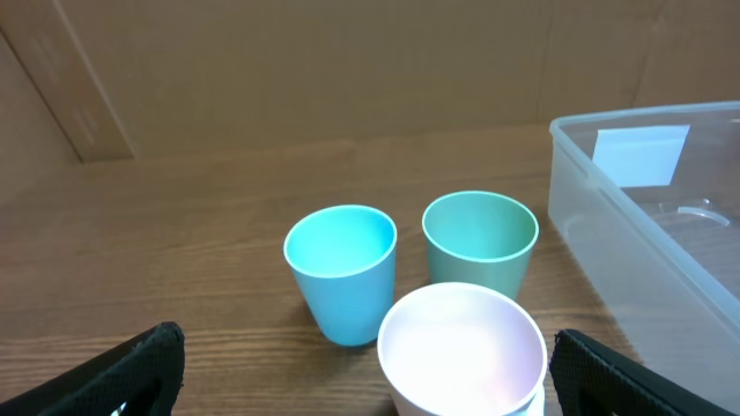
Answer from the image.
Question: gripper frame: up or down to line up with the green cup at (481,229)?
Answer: down

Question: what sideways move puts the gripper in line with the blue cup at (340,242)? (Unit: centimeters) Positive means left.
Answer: 2.4

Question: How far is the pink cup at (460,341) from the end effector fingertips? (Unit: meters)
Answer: 0.142

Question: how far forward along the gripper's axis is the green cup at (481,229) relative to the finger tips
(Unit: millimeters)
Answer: 187

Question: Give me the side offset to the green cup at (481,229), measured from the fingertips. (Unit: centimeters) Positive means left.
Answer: -8.6

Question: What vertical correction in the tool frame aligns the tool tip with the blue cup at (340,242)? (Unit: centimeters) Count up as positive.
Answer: -7.8

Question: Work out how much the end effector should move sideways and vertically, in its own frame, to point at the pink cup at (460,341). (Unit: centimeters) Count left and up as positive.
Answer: (-5.3, -9.4)

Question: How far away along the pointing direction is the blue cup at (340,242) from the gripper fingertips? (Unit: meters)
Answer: 0.179

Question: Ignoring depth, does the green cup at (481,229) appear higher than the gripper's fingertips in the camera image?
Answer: yes

